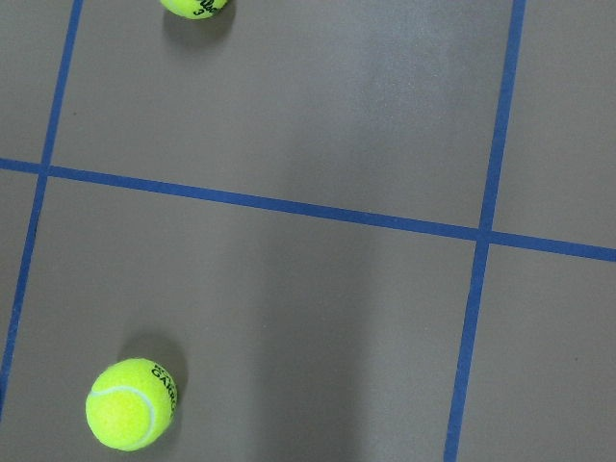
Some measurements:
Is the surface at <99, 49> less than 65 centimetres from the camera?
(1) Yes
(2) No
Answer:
(1)
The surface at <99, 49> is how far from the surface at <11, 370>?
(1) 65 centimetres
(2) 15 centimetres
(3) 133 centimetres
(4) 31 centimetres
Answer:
(4)
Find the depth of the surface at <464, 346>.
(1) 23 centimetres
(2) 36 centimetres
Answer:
(2)
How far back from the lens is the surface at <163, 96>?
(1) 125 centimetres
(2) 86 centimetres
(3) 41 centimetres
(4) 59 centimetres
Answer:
(3)
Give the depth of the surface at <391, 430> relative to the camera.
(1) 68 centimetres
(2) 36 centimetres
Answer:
(2)
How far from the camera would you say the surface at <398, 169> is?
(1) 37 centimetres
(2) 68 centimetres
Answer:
(1)
